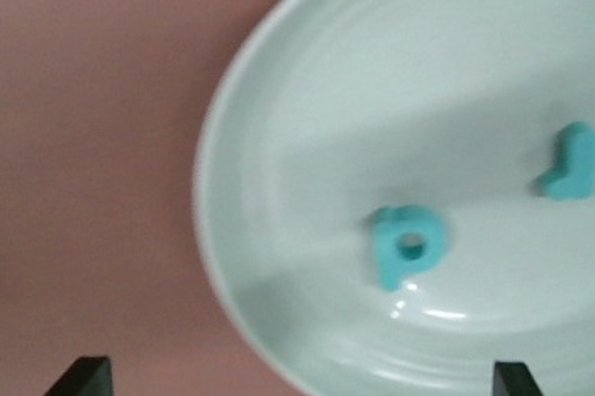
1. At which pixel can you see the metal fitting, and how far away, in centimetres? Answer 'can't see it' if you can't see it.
can't see it
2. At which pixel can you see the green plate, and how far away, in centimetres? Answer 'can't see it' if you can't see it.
x=483, y=34, 20.4 cm
